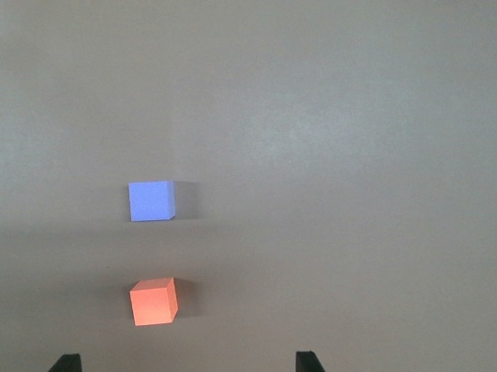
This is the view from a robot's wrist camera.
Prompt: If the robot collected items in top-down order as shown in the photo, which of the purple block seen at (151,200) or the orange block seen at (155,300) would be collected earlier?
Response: the purple block

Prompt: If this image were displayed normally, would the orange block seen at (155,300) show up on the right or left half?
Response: left

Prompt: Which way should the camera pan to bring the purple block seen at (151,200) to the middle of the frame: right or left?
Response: left

